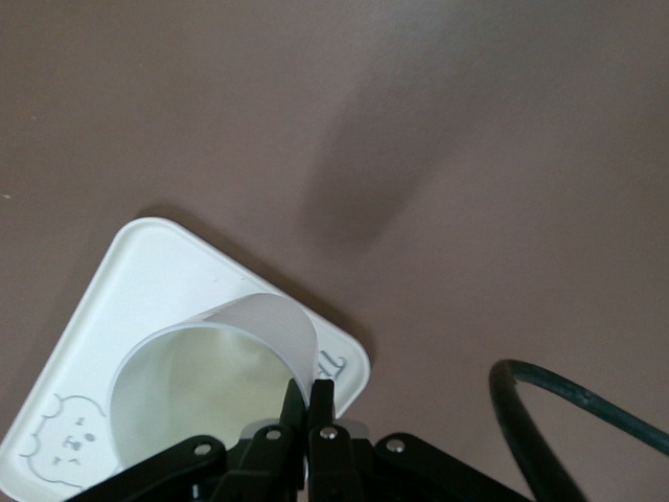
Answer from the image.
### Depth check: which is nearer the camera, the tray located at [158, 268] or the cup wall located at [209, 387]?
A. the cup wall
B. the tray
A

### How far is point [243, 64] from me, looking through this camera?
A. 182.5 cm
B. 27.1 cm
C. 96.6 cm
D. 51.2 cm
B

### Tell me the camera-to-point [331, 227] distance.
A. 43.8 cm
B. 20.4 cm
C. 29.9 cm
C

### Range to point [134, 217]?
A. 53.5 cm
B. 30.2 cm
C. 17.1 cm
B

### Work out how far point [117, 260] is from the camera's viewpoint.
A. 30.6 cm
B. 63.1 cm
A

